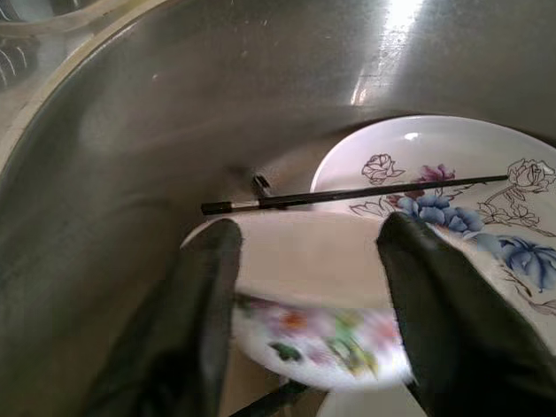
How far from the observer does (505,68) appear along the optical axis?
257 mm

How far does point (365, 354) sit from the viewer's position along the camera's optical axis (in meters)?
0.134

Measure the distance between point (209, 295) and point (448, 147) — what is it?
267 mm

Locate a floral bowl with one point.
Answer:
(315,297)

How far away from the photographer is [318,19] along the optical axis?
23.8 centimetres

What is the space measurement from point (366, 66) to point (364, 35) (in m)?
0.023

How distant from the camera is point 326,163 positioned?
26.6cm

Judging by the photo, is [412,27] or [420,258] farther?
[412,27]

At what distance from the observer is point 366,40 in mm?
256

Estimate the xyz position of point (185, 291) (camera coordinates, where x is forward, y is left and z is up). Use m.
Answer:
(0.068, 0.017, -0.016)

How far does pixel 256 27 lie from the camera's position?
0.220m

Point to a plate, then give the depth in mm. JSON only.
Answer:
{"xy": [455, 173], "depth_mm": 273}

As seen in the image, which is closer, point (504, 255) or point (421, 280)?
point (421, 280)

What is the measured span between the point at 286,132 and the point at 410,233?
0.204 metres

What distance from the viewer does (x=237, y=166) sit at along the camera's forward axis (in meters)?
0.272

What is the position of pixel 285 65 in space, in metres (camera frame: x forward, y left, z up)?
(0.245, -0.005, 0.098)

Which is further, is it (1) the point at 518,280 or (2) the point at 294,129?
(2) the point at 294,129

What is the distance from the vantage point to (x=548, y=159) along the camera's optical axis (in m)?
0.257

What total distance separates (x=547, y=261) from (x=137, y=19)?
278 mm
